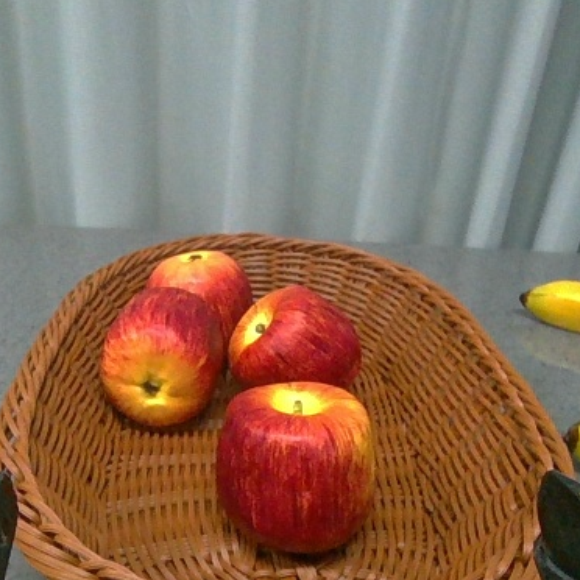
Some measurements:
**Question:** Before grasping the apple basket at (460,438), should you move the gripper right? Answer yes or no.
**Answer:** Yes

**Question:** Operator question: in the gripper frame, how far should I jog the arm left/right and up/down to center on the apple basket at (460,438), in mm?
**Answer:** Right 114mm, then down 119mm

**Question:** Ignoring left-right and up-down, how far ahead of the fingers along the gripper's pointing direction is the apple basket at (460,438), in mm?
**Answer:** 164mm

